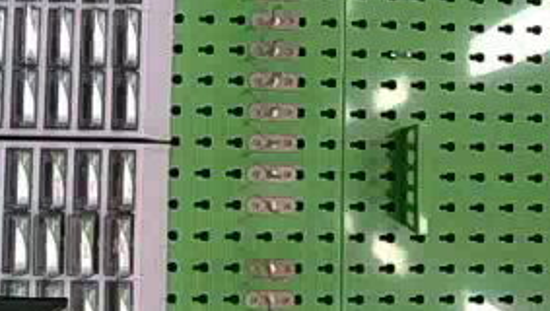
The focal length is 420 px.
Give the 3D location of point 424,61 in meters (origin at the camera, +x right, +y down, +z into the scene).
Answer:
(0.245, -0.155, 0.679)

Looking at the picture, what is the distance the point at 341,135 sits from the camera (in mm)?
676

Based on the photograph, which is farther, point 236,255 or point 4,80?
point 236,255

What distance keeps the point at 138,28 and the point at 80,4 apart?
8.0cm

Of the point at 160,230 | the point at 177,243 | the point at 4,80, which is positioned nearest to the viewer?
the point at 4,80

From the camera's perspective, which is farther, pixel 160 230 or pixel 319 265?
pixel 319 265

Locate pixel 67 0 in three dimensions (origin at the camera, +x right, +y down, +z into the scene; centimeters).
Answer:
(-26.0, -19.4, 51.7)

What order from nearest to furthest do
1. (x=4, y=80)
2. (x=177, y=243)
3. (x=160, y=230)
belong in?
1. (x=4, y=80)
2. (x=160, y=230)
3. (x=177, y=243)

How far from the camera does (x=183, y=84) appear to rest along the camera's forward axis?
67.0cm

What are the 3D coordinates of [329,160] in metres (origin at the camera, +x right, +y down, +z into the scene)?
(0.087, 0.007, 0.676)

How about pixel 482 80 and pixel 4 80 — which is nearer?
pixel 4 80

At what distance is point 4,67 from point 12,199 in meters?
0.163

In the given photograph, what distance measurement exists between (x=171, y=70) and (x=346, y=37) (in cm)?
28.7

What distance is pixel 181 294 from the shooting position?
26.41 inches

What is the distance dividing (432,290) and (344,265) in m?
0.148

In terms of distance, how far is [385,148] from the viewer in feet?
2.227

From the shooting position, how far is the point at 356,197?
0.677 m

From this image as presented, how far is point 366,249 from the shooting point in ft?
2.223

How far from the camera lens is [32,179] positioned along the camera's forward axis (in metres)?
0.511

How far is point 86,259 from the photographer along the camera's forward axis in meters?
0.499

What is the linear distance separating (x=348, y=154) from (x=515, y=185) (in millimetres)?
281

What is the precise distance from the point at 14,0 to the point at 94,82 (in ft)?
0.480

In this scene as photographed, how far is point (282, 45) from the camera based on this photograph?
0.673 metres
